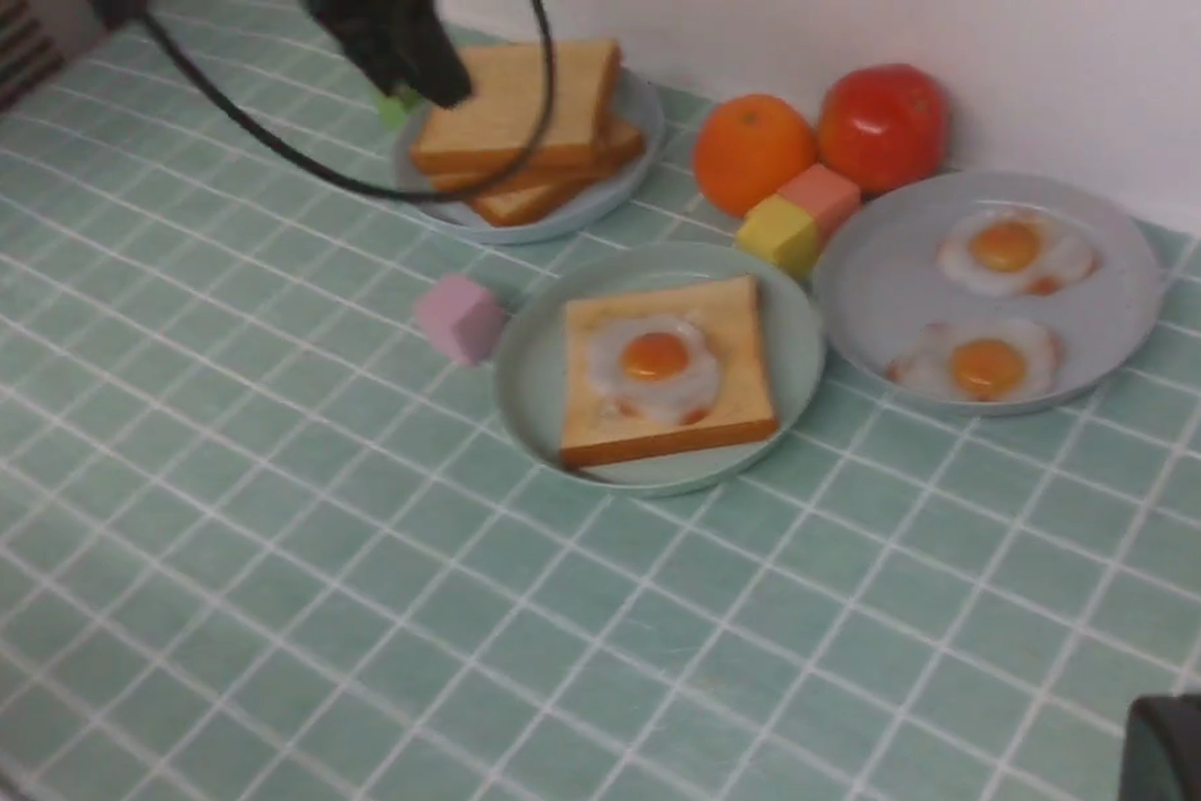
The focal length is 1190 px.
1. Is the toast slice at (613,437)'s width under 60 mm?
no
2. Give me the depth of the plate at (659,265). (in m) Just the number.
0.723
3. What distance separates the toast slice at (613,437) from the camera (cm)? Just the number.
63.0
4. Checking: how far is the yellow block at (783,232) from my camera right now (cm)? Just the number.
68.9
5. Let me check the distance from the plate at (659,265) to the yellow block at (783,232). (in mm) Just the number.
82
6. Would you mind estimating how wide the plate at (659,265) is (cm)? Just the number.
18.4
